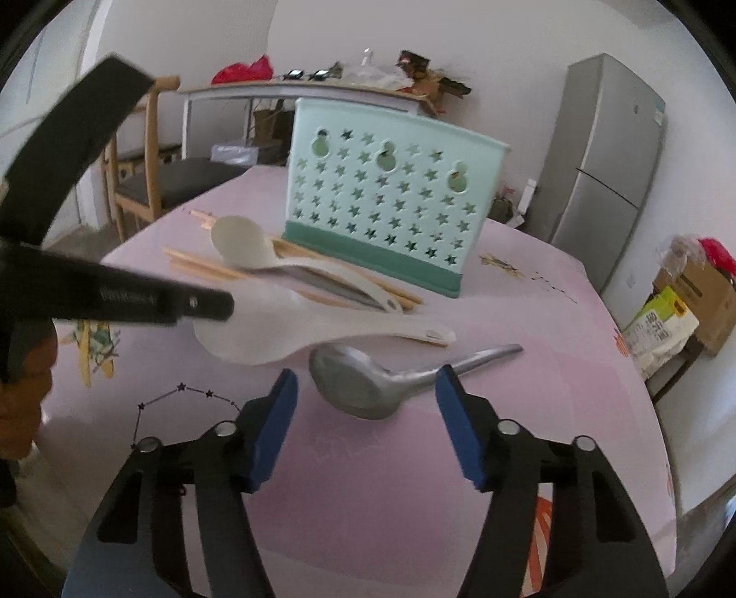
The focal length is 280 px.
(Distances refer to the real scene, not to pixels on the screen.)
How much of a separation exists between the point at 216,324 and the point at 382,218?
6.20 inches

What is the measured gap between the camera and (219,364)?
149mm

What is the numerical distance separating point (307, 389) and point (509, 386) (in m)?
0.138

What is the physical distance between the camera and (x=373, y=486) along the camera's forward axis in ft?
0.369

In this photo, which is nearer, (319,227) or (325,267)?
(325,267)

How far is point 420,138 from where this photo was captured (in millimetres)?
187

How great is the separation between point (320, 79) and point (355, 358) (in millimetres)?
1528

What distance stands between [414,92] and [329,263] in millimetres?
1745

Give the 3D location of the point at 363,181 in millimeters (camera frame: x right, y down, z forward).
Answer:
(-1, -102, 222)

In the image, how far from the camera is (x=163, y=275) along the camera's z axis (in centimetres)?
19.8

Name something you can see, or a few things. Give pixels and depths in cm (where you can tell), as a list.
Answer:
- grey fridge (603,170)
- cluttered white side table (295,92): 82.6 cm
- metal spoon (368,382): 15.4 cm

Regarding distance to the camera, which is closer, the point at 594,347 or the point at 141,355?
the point at 141,355

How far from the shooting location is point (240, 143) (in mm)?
1240

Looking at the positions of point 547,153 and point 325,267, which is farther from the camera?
point 547,153

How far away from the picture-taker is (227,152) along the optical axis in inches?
45.46

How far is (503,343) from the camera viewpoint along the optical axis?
21.5 centimetres

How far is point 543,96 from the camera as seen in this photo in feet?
4.428

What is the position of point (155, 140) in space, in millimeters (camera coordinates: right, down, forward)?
(-431, -338, 389)
